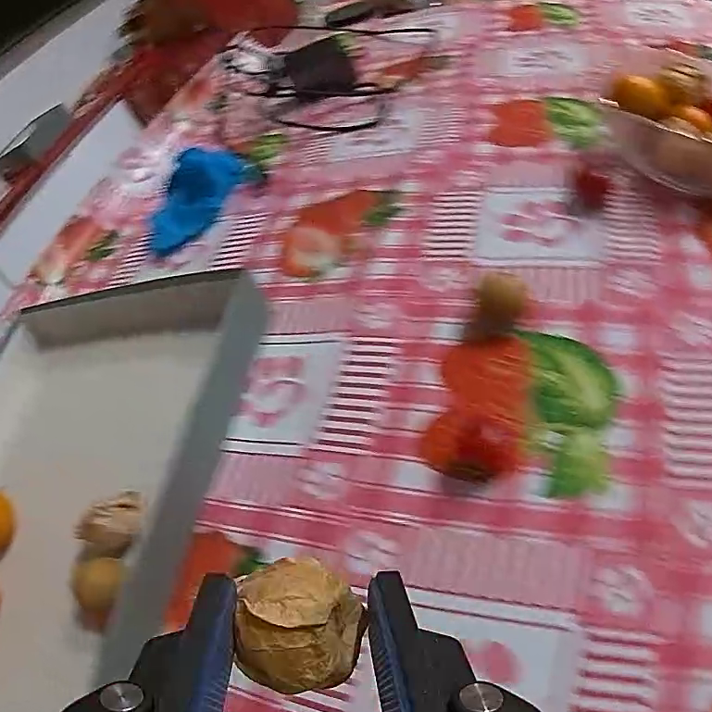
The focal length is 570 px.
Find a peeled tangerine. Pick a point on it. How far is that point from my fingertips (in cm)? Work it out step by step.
Where the fingertips would meet: pixel (307, 599), depth ≈ 12.9 cm
Peeled tangerine: pixel (298, 621), depth ≈ 10.6 cm
Forward = object depth - fingertip depth = 10.6 - 12.9 = -2.3 cm
Right of the fingertips ≈ -0.2 cm
Down from the fingertips ≈ -0.2 cm
Total distance = √(forward² + right² + down²) = √((-2.3)² + (-0.2)² + (-0.2)²) = 2.3 cm
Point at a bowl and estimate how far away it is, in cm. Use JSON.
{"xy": [694, 166], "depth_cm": 22.5}
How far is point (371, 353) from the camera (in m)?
0.27
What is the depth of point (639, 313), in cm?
22.4
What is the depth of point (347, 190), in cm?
36.0
